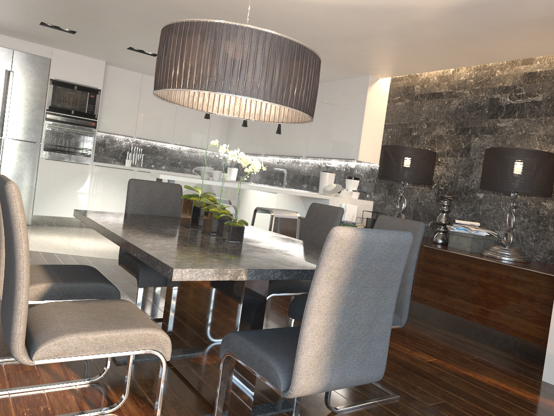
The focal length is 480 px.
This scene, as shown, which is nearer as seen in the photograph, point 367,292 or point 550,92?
point 367,292

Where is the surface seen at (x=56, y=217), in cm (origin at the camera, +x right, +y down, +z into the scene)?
(-317, 14, 738)

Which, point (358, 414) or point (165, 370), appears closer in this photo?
point (165, 370)

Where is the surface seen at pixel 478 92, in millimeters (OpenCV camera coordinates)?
(2077, -1193, 4764)

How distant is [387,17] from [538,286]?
2.38m

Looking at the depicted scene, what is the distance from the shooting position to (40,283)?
7.44 feet

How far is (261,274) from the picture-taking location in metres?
1.72

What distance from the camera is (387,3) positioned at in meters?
3.49

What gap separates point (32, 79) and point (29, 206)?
174 cm

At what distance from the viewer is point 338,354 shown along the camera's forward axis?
1562mm

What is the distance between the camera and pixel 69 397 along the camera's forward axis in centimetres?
227

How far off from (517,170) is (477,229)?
0.71 metres

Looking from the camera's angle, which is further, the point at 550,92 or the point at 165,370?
the point at 550,92

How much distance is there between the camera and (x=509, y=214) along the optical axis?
13.3 feet

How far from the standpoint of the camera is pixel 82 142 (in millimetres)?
7407

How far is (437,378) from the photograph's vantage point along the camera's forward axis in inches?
115

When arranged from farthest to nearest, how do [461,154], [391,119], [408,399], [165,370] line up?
[391,119] → [461,154] → [408,399] → [165,370]

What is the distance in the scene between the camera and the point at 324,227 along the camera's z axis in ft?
10.5

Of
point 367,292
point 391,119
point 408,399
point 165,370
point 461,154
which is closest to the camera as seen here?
point 367,292

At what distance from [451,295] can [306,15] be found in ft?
8.84

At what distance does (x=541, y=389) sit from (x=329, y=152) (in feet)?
13.0

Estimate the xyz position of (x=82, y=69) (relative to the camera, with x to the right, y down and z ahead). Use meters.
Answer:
(-2.78, -1.99, 7.28)

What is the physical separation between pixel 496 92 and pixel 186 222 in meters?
3.49
